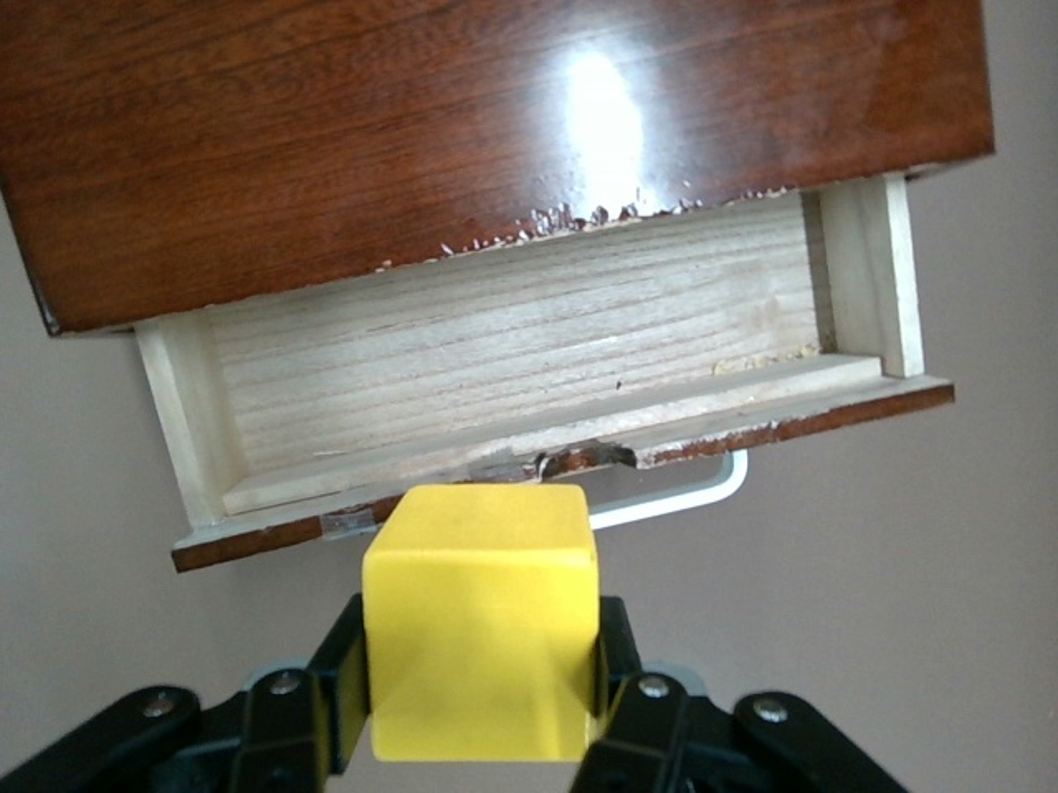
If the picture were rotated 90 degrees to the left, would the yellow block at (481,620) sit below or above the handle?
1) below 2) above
1)
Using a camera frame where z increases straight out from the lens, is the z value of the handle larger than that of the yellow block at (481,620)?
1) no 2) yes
2)
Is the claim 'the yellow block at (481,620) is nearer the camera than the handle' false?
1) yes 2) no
2)
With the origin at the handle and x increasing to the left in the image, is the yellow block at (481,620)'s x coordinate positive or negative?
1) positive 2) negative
1)
